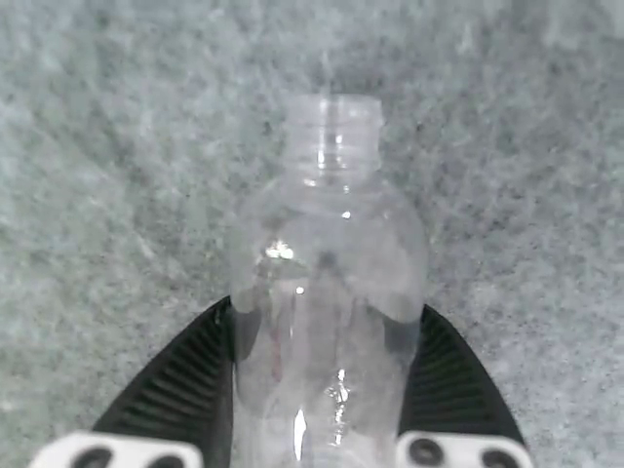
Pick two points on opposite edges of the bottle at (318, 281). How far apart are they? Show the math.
Actual size ≈ 5.4 cm
Opposite edges: (231, 281), (424, 281)
Size in the image = 424 - 231 = 193 px
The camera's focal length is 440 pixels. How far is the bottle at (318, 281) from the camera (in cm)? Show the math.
Distance = focal length × actual size / size in the image = 440 × 5.4 / 193 = 12.3 cm
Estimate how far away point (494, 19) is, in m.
0.110
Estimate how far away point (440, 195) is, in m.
0.124
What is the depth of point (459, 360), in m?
0.100
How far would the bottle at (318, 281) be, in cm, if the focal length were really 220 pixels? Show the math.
Distance = focal length × actual size / size in the image = 220 × 5.4 / 193 = 6.2 cm
